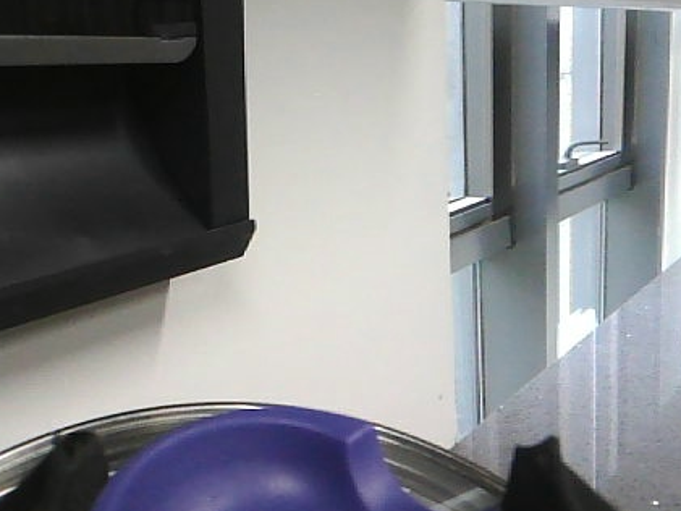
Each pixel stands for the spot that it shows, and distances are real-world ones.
How far is point [626, 329] to point [233, 414]?
129.0 centimeters
Let me know the depth of point [71, 474].
9.3 centimeters
What is the direct line distance between point [110, 241] and point [393, 60]?
40.1 centimeters
